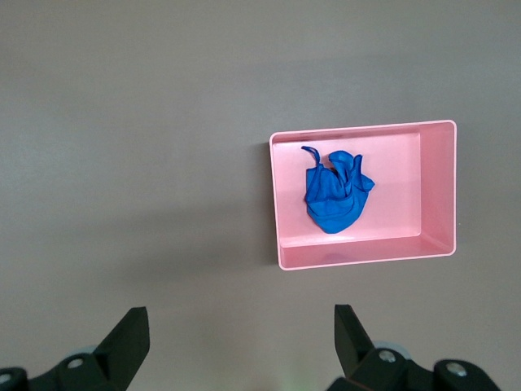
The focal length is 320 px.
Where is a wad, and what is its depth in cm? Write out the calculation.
Pixel: (334, 195)
Endpoints: (336, 151), (341, 230)
Apparent size = √((341 − 336)² + (230 − 151)²) = 79 px
Physical size ≈ 16.0 cm
Depth = focal length × physical size ÷ apparent size = 320 × 16.0 ÷ 79 = 64.8 cm
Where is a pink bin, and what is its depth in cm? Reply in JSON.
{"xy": [440, 187], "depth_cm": 58.8}
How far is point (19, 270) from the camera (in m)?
0.65
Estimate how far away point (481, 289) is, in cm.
68.4
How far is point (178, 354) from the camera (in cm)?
68.6
